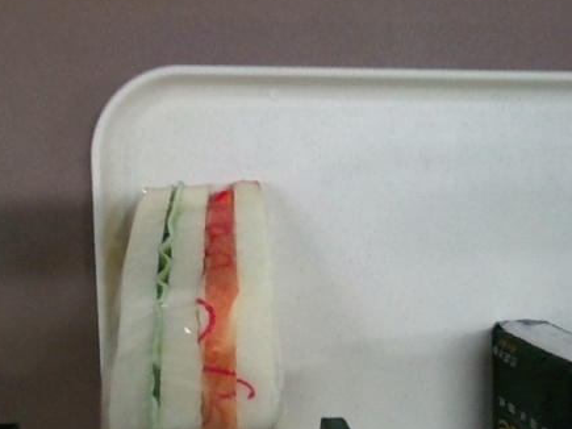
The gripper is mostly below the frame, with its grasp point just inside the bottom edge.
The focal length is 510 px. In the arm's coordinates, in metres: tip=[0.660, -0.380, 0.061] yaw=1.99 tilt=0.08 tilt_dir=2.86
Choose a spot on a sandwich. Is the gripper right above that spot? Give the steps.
Sandwich: at (196, 374)
Going straight down, the gripper lands at: (202, 424)
Gap right in the image ≈ -0.001 m
Gap up in the image ≈ 0.025 m
Image right, in the arm's axes = (cos(yaw), sin(yaw)) = (cos(1.99), sin(1.99)) = (-0.407, 0.913)
Image up, in the arm's axes = (-sin(yaw), cos(yaw)) = (-0.913, -0.407)
Move = gap right × image right + gap up × image up = -0.001 × (-0.407, 0.913) + 0.025 × (-0.913, -0.407) = (-0.022, -0.011) m
Target = tip + move = (0.660, -0.380) + (-0.022, -0.011) = (0.638, -0.391) m
Distance to move = √((-0.022)² + (-0.011)²) = 0.025 m
Lined up (within 0.02 m)? 0.025 ≥ 0.02, so no
